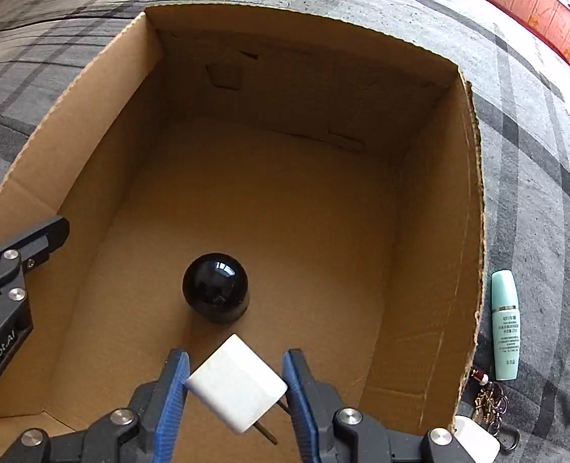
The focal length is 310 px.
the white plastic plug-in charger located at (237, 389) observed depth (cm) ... 9.3
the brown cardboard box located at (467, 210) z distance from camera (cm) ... 12.5
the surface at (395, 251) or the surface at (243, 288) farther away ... surface at (395, 251)
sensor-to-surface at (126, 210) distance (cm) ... 21.7
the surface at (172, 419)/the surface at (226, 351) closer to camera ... surface at (172, 419)
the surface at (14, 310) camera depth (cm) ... 7.5
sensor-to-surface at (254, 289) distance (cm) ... 20.1
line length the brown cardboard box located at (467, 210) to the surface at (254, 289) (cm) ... 13.8
